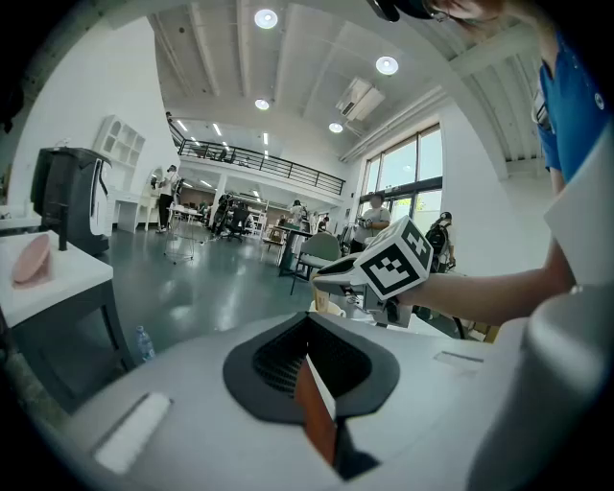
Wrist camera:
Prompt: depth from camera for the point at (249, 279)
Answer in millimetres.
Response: It's roughly 1809 millimetres from the lens.

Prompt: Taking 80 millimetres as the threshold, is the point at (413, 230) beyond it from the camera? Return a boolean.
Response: True

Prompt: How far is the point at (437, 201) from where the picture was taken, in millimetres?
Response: Approximately 2610 millimetres.

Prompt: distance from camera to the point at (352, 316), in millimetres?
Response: Estimated at 1429 millimetres.

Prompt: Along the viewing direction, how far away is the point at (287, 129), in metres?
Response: Its depth is about 5.677 metres.

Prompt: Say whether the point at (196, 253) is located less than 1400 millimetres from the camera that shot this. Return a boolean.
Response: False

